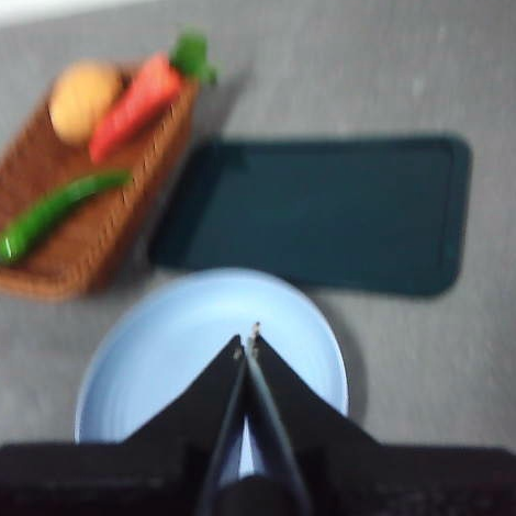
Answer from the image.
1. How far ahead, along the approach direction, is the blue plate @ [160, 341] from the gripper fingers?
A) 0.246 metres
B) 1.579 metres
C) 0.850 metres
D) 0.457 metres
A
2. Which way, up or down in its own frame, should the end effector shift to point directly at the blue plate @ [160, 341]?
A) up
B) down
B
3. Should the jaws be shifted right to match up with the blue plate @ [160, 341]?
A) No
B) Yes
A
